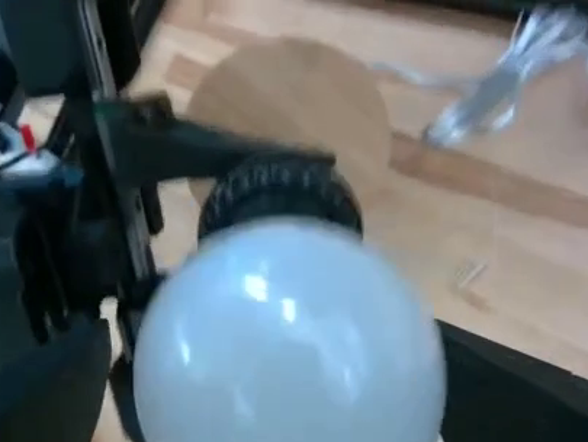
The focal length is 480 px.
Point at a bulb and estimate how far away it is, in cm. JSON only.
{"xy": [289, 384], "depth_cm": 7.6}
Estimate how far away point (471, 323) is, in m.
0.349
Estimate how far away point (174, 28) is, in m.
0.575
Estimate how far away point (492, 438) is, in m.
0.081
